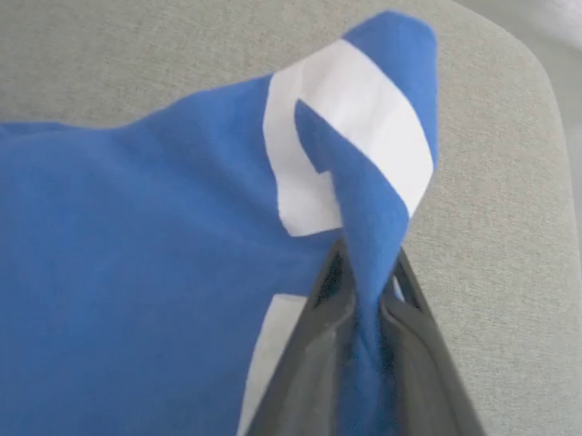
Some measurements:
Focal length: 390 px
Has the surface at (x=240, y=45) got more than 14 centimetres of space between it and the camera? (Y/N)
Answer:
Y
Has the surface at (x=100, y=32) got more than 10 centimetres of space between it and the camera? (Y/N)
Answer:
Y
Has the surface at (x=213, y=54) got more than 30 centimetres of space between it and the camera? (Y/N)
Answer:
N
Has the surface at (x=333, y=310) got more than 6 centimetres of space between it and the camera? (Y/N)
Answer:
Y
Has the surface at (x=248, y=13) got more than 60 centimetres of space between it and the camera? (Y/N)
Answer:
N
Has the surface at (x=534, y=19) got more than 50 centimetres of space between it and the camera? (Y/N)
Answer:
Y
